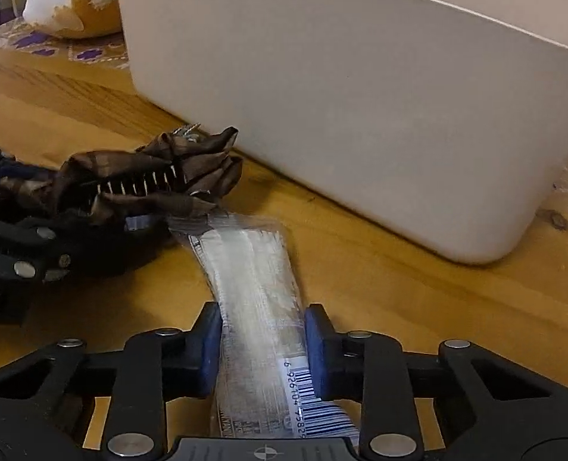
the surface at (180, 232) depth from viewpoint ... 19 cm.
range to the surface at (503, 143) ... 15 cm.
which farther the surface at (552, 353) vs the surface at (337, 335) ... The surface at (552, 353).
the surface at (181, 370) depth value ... 9 cm.
